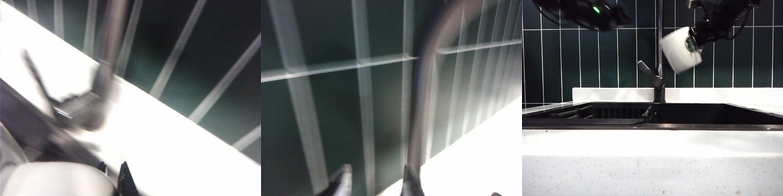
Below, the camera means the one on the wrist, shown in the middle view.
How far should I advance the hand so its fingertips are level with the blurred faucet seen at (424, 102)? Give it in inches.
4.3 in ahead.
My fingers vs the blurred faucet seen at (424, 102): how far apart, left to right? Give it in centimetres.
I'd say 4.0 cm to the right.
